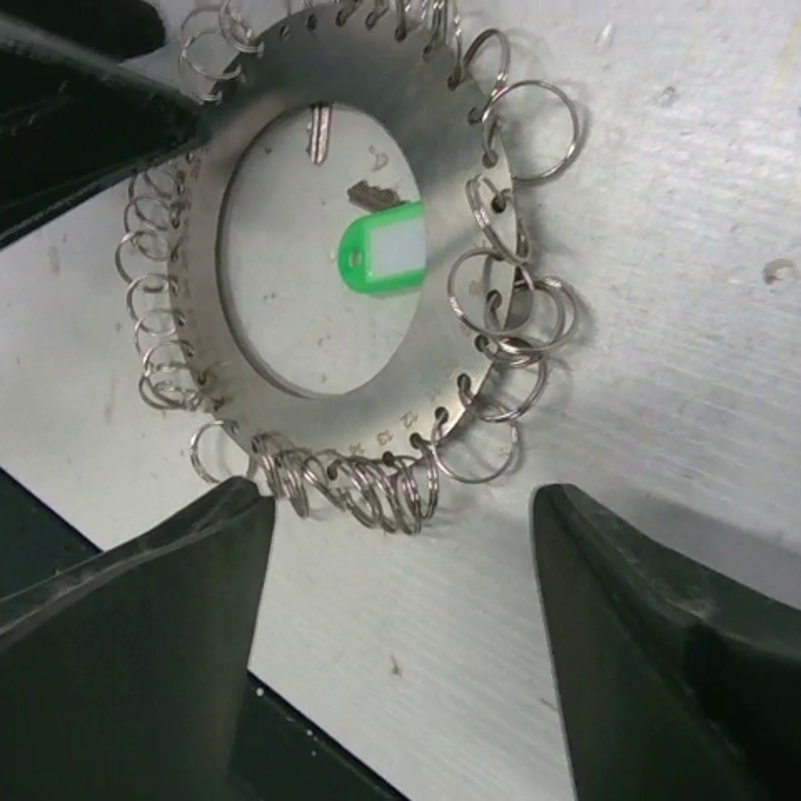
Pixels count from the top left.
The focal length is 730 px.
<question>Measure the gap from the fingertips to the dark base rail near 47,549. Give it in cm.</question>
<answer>Close to 24.7 centimeters.</answer>
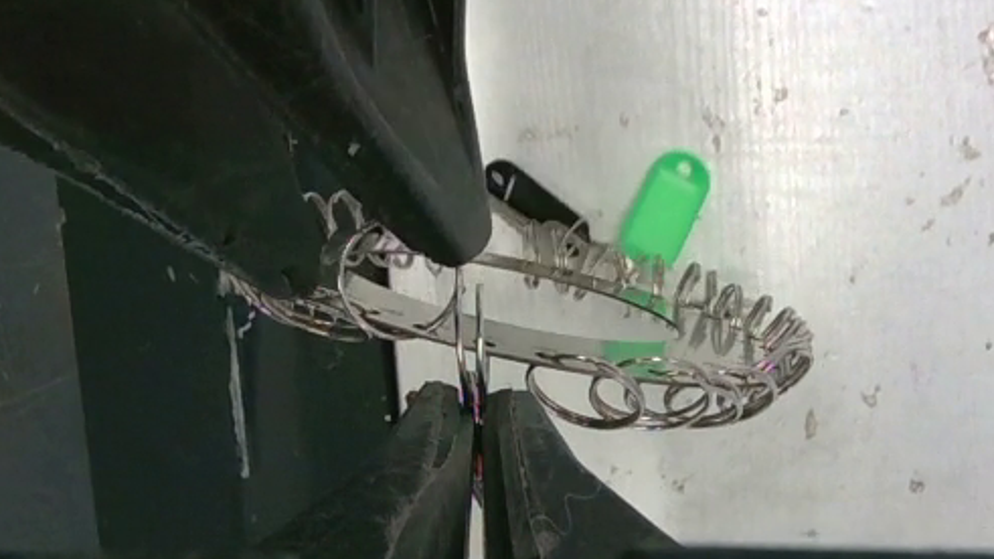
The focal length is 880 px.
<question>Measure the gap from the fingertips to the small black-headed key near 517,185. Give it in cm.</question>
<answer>Close to 19.2 centimeters.</answer>
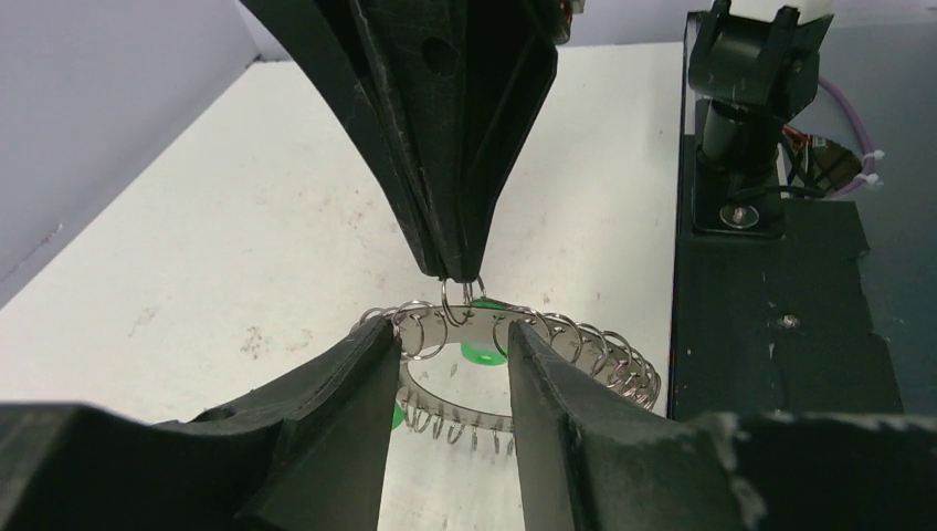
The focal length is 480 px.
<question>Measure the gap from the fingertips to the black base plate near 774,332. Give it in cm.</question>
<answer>Close to 30.2 centimeters.</answer>
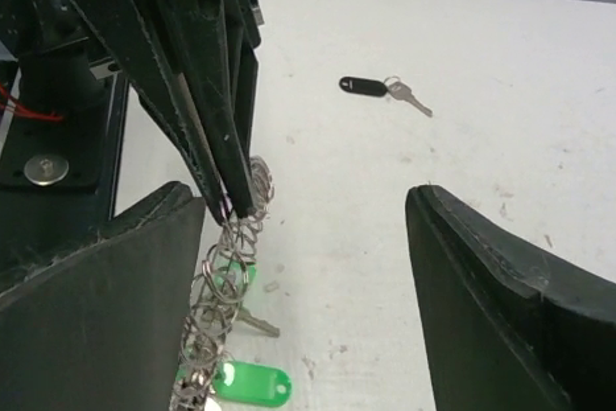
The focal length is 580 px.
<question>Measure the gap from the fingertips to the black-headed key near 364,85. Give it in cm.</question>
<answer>Close to 42.6 centimeters.</answer>
